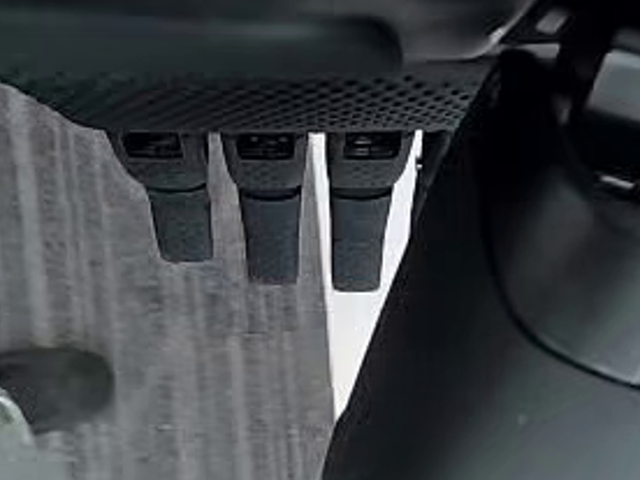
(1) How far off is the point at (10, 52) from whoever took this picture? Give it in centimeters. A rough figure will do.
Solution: ~6 centimeters.
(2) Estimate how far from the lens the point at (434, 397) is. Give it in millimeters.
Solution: ~69 millimeters.
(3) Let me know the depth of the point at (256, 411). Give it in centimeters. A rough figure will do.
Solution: ~63 centimeters.
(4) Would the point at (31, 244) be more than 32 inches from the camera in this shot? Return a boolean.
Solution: False
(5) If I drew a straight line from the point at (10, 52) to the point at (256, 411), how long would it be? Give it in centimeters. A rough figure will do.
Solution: ~59 centimeters.
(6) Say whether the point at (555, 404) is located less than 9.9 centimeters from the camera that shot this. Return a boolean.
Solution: True
